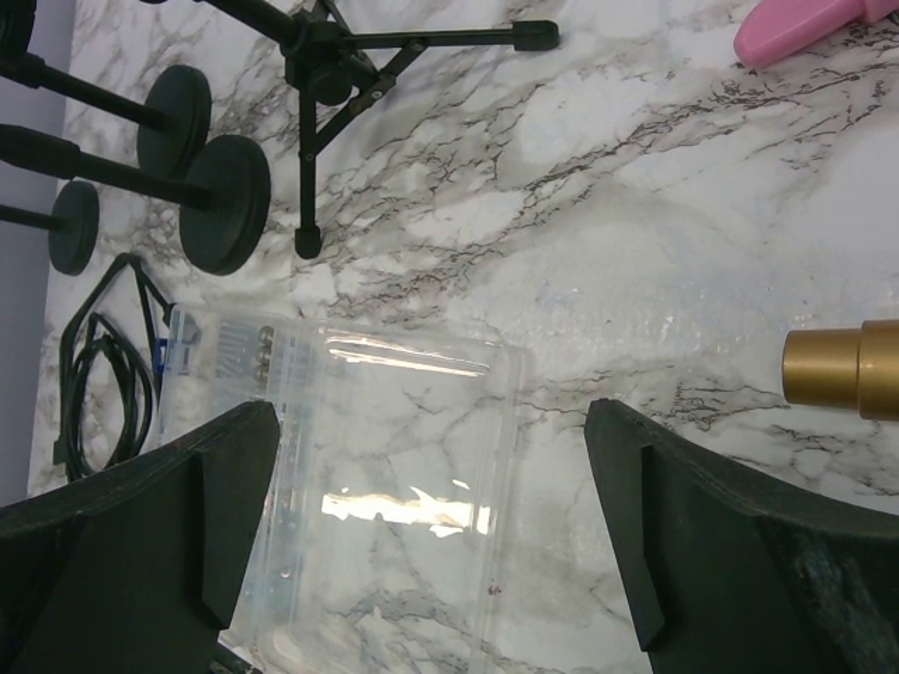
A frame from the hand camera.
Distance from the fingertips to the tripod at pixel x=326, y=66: 22 cm.
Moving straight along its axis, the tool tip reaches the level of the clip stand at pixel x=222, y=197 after 27 cm.
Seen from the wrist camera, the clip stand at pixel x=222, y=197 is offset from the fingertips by 17 cm left.
